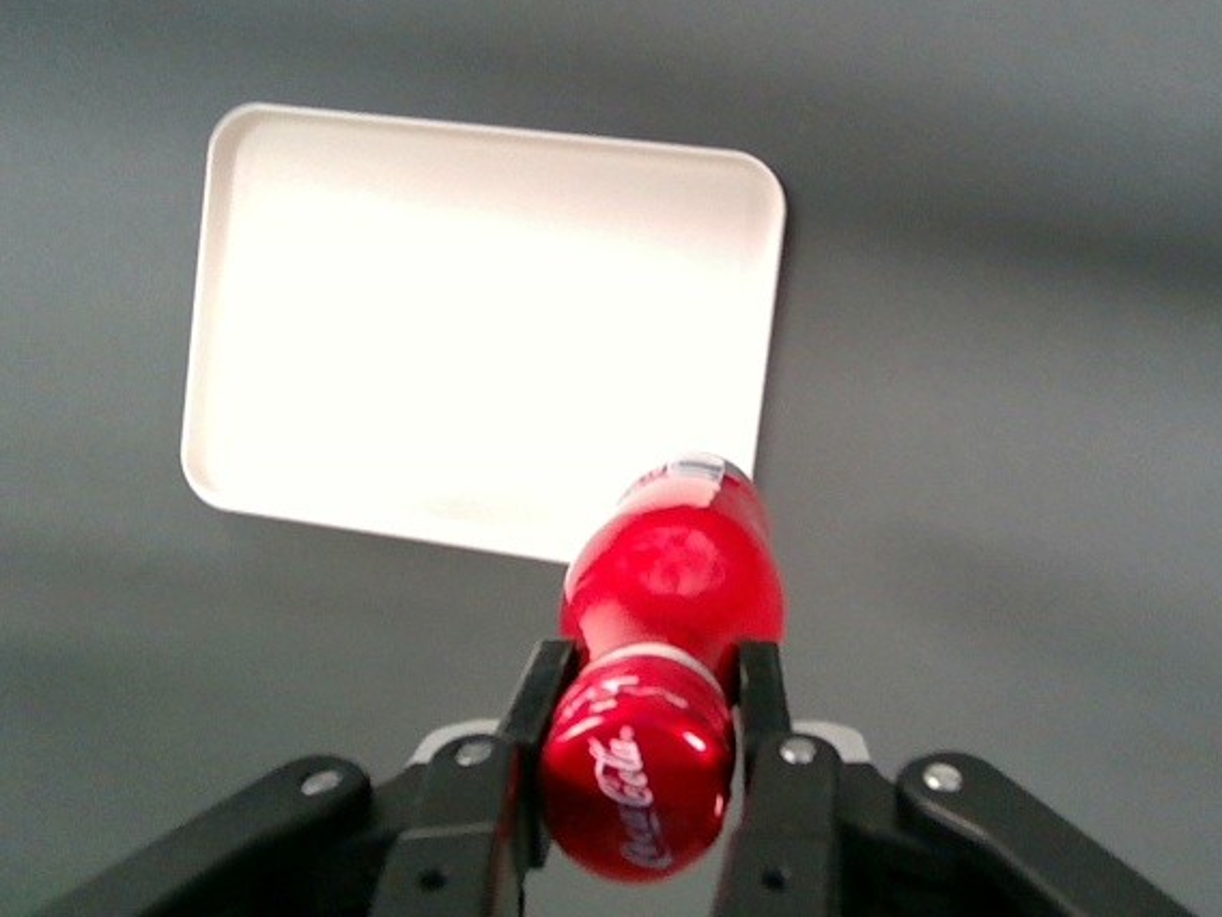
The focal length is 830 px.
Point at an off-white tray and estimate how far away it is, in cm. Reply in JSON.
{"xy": [461, 326], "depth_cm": 52.3}
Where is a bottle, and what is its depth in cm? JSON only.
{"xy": [676, 582], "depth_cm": 15.4}
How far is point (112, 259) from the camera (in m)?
0.54
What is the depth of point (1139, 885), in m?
0.08
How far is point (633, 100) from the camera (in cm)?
50.9
